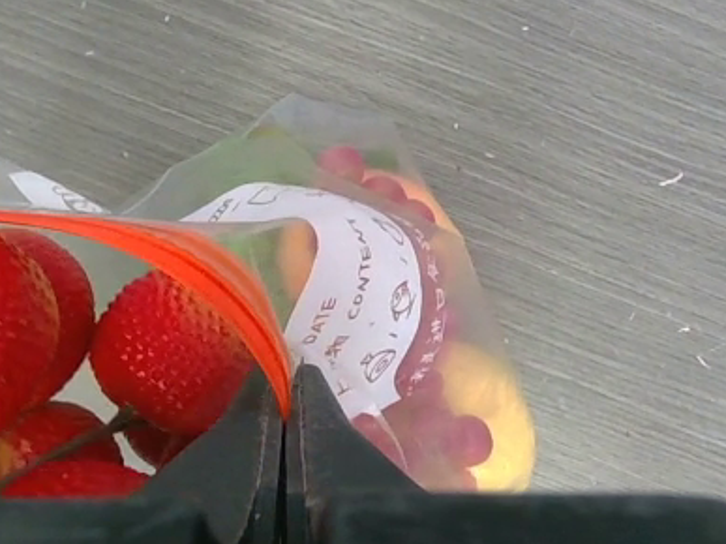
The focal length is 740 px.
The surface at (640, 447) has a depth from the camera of 15in.
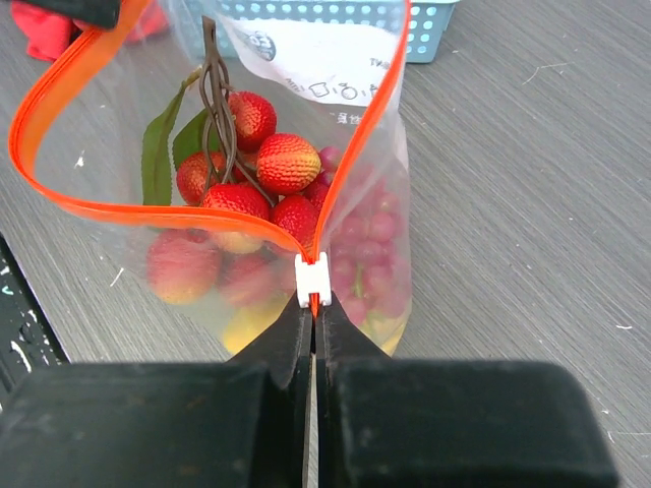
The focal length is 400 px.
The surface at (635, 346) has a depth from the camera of 13in.
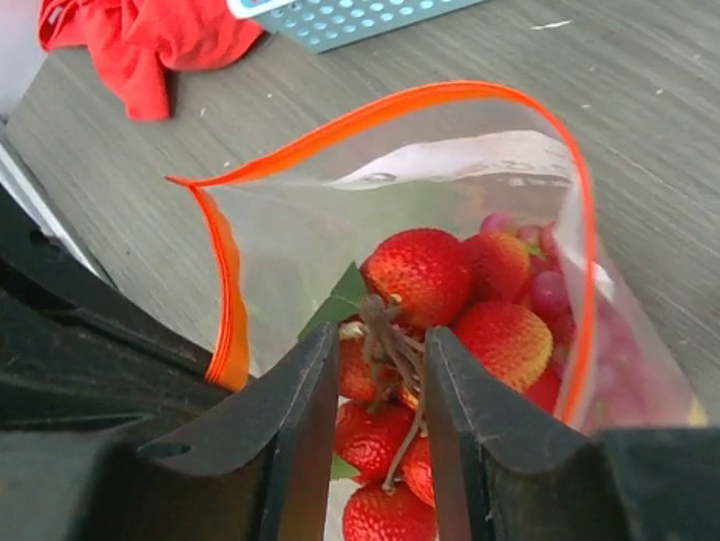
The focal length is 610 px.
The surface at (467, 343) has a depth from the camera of 8in.
